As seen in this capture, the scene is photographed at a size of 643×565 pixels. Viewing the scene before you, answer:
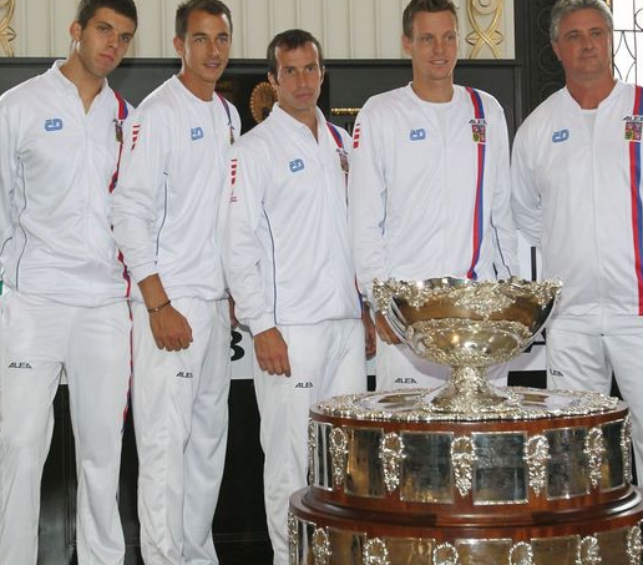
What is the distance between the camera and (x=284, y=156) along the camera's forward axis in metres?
3.20

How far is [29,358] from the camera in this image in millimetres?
3092

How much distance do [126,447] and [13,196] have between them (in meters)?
0.91

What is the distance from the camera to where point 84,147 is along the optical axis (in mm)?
3191

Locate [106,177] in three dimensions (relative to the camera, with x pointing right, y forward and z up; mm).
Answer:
(-607, 3222, 295)

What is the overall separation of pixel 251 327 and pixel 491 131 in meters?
0.87

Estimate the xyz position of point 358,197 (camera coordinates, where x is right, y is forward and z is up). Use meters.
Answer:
(0.10, 3.12, 0.23)

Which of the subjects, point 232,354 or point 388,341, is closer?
point 388,341

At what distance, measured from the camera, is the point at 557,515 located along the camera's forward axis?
6.04 feet

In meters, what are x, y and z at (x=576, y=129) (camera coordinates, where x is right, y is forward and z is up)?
(0.72, 3.21, 0.43)

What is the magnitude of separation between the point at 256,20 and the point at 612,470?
3766 mm

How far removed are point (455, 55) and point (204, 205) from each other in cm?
83

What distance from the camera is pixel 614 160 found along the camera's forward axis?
3.14 metres

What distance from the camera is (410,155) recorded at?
312 cm

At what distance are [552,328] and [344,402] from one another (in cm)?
123

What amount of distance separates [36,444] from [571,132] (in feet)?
5.65

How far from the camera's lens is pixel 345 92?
522 cm

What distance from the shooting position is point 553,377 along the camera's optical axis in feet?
10.5

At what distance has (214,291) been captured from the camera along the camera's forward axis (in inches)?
129
